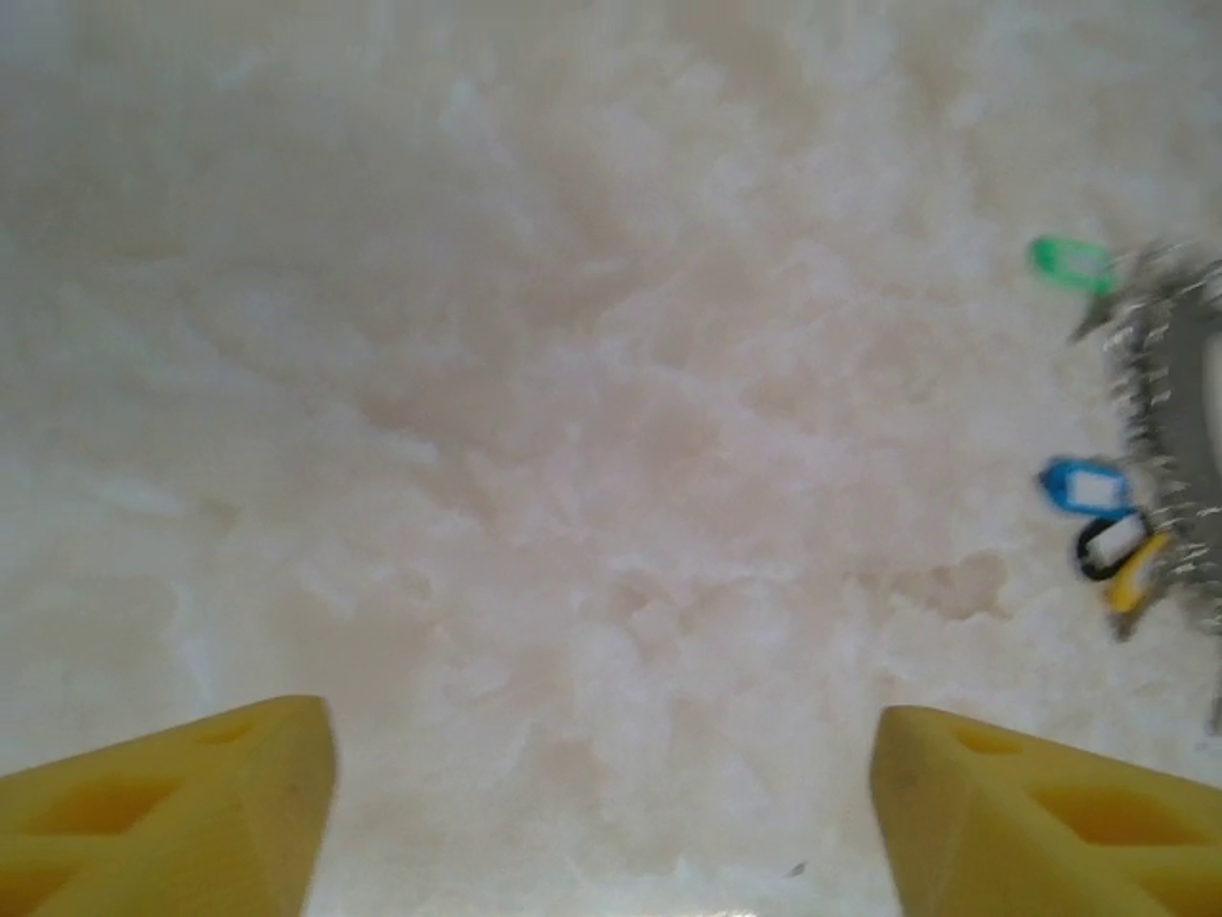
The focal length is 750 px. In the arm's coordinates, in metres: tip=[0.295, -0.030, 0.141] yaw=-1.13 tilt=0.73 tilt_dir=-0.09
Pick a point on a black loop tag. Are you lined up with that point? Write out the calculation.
Black loop tag: at (1108, 545)
Going straight down, the gripper lands at: (412, 653)
Gap right in the picture: about 0.300 m
Gap up in the picture: about 0.035 m
Picture right, in the arm's axes = (cos(yaw), sin(yaw)) = (cos(-1.13), sin(-1.13)) = (0.427, -0.904)
Picture up, in the arm's axes = (-sin(yaw), cos(yaw)) = (0.904, 0.427)
Move = gap right * picture right + gap up * picture up = 0.300 * (0.427, -0.904) + 0.035 * (0.904, 0.427) = (0.160, -0.256) m
Target = tip + move = (0.295, -0.030) + (0.160, -0.256) = (0.455, -0.286) m
Distance to move = sqrt(0.160^2 + (-0.256)^2) = 0.302 m
Lined up (within 0.02 m)? 0.302 >= 0.02, so no
